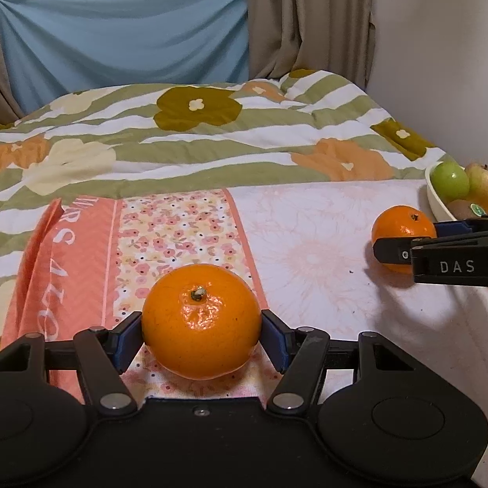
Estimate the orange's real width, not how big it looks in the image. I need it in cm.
The width across the orange works out to 5.7 cm.

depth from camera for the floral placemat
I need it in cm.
The camera sees the floral placemat at a depth of 24.9 cm.

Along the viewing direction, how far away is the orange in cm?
The orange sits 12.4 cm from the camera.

